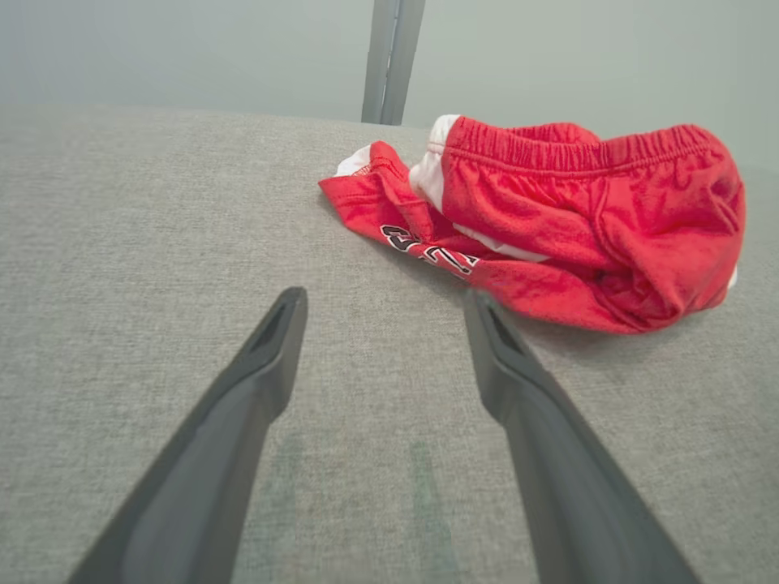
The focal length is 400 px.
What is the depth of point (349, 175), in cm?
23.5
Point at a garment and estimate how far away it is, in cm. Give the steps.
Pixel: (568, 219)
Edges: (339, 215), (743, 234)
Apparent span = √((743 − 339)² + (234 − 215)²) = 404 px
Real span ≈ 19.2 cm
Depth = focal length × real span / apparent span = 400 × 19.2 / 404 = 19.0 cm
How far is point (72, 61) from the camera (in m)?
0.537
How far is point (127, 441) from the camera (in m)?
0.132
